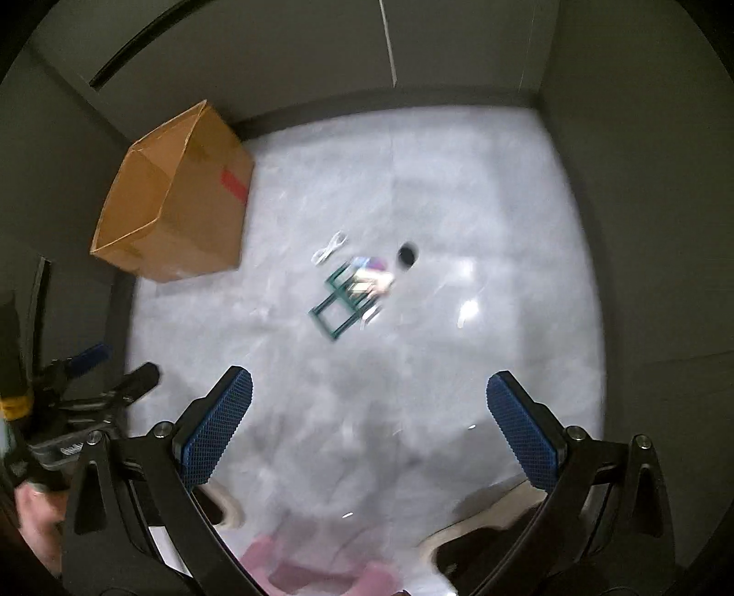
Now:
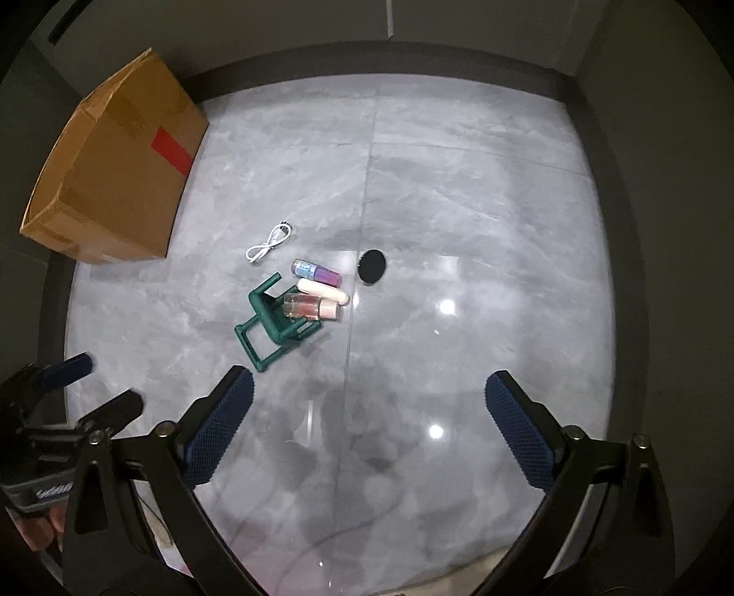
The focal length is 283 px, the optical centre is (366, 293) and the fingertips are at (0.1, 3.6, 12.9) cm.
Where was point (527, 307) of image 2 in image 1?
[523, 280]
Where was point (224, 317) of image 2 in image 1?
[297, 307]
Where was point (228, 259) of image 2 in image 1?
[295, 265]
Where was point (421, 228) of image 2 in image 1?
[437, 226]
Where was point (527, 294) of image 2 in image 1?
[521, 270]
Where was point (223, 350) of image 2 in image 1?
[298, 332]
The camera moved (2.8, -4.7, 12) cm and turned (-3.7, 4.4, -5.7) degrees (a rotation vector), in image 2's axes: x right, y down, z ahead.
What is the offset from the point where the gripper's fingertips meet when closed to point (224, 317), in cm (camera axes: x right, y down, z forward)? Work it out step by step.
Match in image 1: (297, 307)
Lens distortion: too large to triangulate
Estimated depth: about 28.4 cm
Right of the camera: about -15.7 cm
Down from the camera: about 2.7 cm
From the fingertips = (right, down, depth) - fingertips = (-15.7, 2.7, 28.4) - (0.1, 3.6, 12.9) = (-15.8, -0.9, 15.5) cm
Would the fingertips close on that exact spot? no
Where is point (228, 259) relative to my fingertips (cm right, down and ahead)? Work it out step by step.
Match in image 1: (295, 265)
Lens distortion: too large to triangulate
Estimated depth: about 30.5 cm
Right of the camera: about -16.3 cm
Down from the camera: about -4.0 cm
From the fingertips = (right, down, depth) - fingertips = (-16.3, -4.0, 30.5) - (0.1, 3.6, 12.9) = (-16.4, -7.6, 17.6) cm
Would the fingertips close on that exact spot? no
